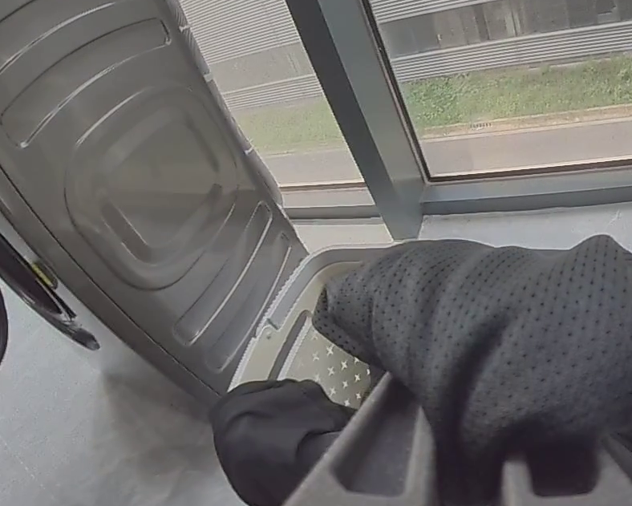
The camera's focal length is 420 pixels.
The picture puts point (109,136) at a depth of 22.6in.
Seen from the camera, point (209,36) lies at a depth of 38.2in.
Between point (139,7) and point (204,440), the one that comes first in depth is point (139,7).
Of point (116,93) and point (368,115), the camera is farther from point (368,115).
